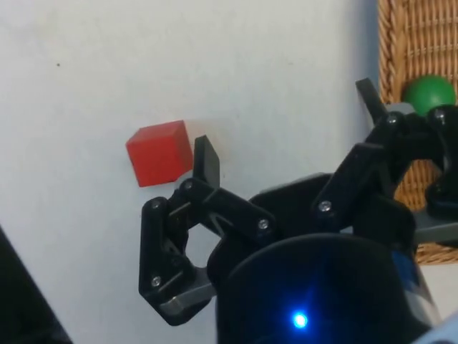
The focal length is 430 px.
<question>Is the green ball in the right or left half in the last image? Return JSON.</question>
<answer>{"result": "right"}</answer>
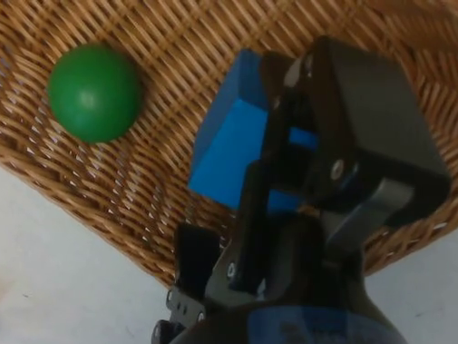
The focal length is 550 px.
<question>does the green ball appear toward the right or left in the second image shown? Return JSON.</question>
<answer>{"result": "left"}</answer>
